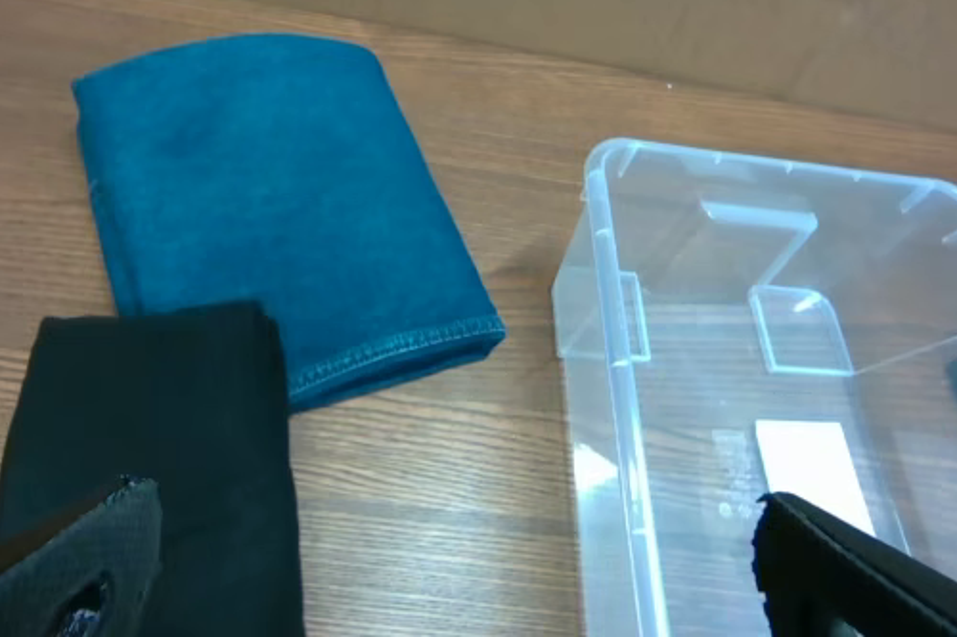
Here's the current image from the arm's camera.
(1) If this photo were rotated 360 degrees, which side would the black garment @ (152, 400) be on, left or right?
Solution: Left
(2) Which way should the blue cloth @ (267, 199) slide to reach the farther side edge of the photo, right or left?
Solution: Right
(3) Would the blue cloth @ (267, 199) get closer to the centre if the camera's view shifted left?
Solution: Yes
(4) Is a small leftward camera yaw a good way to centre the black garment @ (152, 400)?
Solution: Yes
